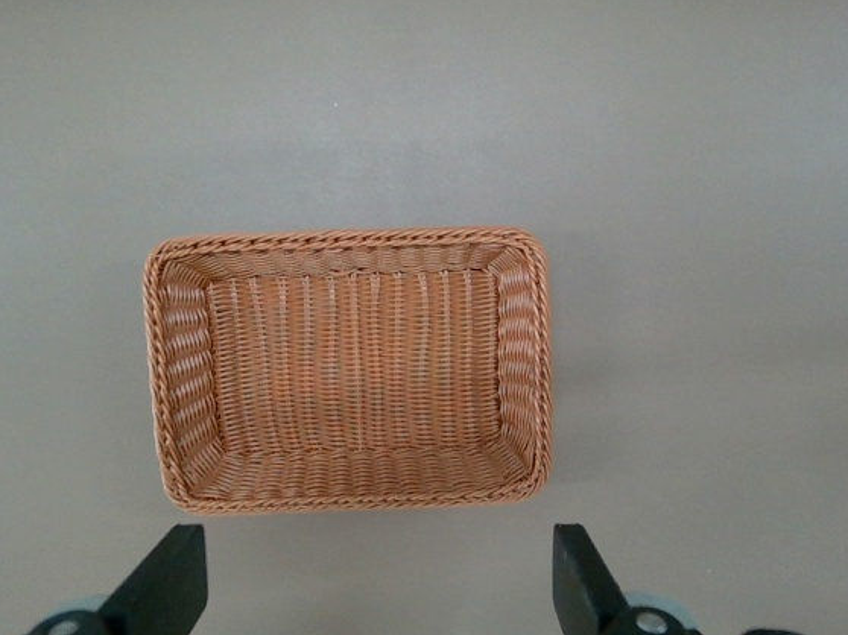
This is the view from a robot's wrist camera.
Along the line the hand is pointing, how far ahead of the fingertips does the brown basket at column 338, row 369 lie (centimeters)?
Close to 40.0 centimeters.
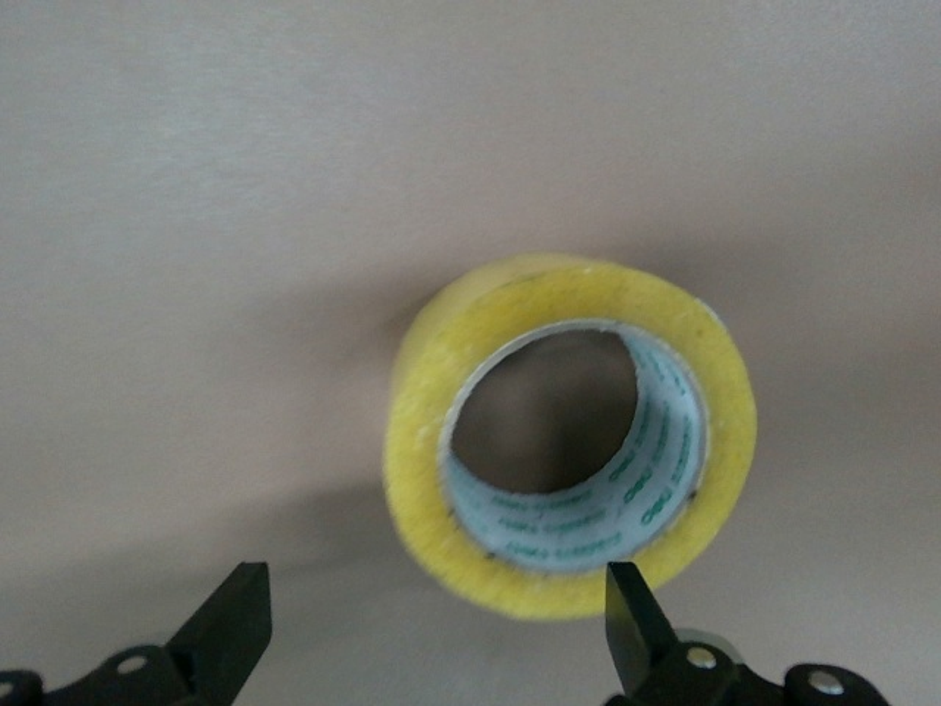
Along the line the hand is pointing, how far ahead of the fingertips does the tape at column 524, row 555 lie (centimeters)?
Close to 0.9 centimeters.
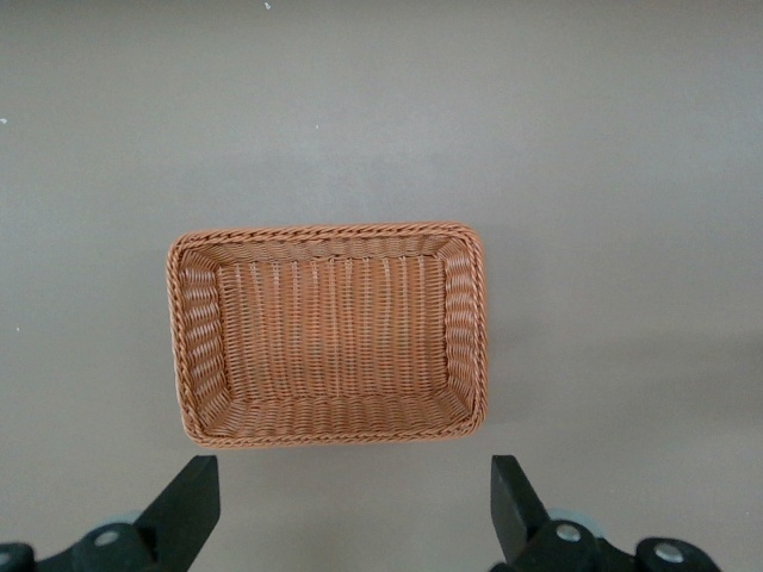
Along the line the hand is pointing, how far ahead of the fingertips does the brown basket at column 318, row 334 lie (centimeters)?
Close to 40.0 centimeters.
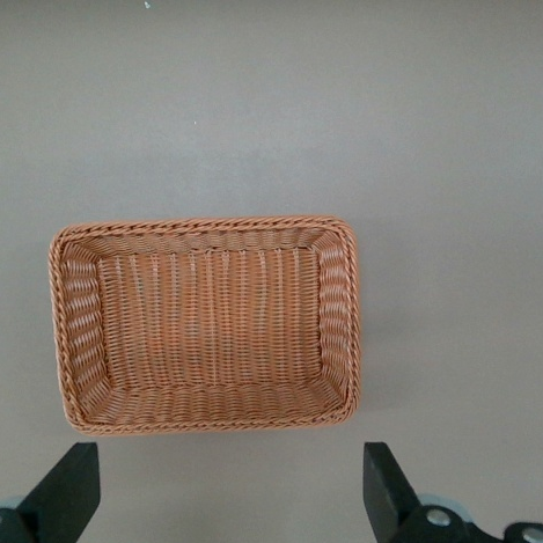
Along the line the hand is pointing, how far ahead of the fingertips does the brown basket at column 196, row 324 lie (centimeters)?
Close to 39.9 centimeters.
